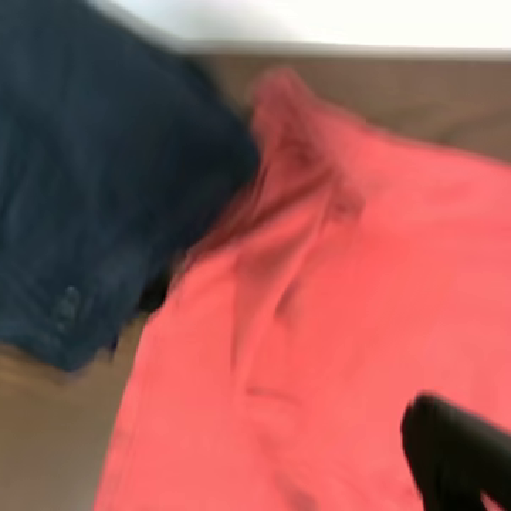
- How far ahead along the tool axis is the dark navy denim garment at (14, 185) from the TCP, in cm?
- Looks like 24.7 centimetres.
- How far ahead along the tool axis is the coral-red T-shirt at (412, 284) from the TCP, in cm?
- Looks like 27.3 centimetres.
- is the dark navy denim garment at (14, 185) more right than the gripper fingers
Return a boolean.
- False
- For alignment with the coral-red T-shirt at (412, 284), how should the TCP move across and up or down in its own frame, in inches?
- The alignment correction needed for the coral-red T-shirt at (412, 284) in the tool frame is 7.6 inches to the right and 4.8 inches down.
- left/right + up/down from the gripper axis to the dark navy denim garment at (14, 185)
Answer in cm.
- It's 12.4 centimetres to the left and 2.7 centimetres down in the gripper's frame.
